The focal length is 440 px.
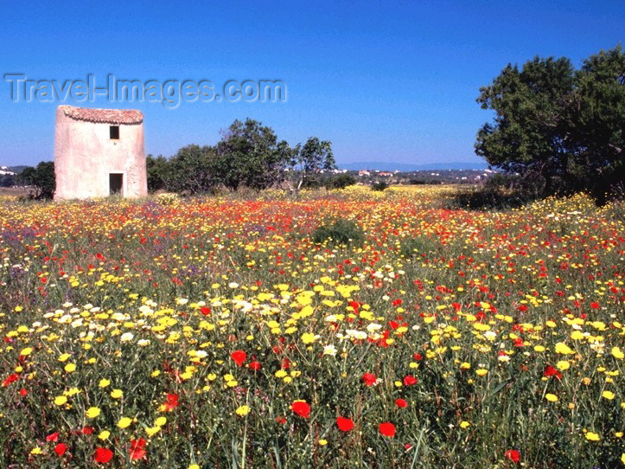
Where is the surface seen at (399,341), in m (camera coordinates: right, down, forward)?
(0.62, 0.76, 3.17)

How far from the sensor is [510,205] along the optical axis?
54.3 feet

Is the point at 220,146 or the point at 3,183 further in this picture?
the point at 3,183

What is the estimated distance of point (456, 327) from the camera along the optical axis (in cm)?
315

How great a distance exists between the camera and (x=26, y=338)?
3060 millimetres

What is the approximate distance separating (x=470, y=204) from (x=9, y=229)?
52.2 ft

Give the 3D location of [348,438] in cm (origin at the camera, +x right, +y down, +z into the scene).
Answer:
(17, 95, 207)

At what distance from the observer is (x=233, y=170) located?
25.7 m

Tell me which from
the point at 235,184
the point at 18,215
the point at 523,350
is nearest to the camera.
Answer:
the point at 523,350

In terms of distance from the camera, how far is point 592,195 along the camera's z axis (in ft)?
49.7

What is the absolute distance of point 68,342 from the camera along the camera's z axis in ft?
9.27

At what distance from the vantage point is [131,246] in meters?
8.22

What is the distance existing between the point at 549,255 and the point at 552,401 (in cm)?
463

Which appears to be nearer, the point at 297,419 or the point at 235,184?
the point at 297,419

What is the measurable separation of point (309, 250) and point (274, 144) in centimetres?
2002

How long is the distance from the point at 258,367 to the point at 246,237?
6.28m

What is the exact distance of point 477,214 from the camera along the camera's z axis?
12.8 m

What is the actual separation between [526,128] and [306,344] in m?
17.2

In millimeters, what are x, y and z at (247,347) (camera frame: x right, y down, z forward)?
(-408, 708, 2755)

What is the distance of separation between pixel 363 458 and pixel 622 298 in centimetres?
433

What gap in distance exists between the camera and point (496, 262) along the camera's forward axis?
6419 millimetres

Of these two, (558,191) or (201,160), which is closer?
(558,191)

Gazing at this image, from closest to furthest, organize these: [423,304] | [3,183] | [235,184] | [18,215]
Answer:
1. [423,304]
2. [18,215]
3. [235,184]
4. [3,183]
